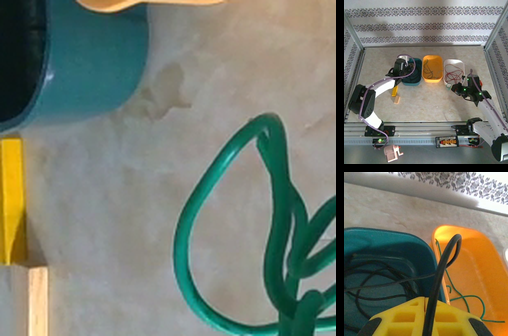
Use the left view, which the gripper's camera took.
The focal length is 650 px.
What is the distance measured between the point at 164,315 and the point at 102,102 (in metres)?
0.12

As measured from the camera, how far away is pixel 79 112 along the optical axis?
0.36 metres

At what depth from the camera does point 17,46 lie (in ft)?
1.51

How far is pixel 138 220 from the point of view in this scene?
1.238 ft

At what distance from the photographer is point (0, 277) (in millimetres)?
533

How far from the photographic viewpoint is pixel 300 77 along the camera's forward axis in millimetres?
272

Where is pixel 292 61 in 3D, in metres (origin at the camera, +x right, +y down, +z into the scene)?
(0.054, -0.046, 0.275)

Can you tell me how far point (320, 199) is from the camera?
266mm

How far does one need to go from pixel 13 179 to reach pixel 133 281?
0.15 meters

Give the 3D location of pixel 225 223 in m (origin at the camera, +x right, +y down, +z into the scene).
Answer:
(0.028, 0.027, 0.316)

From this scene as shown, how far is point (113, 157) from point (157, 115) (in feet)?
0.17

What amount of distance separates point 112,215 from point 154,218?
4.4cm

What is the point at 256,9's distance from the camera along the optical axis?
29.2cm

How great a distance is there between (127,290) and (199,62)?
0.14 metres

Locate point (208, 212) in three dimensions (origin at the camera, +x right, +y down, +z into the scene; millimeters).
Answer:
(21, 22, 325)

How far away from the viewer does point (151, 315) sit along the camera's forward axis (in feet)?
1.21

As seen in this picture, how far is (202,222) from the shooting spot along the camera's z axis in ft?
1.08

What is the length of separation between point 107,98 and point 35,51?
0.415 ft
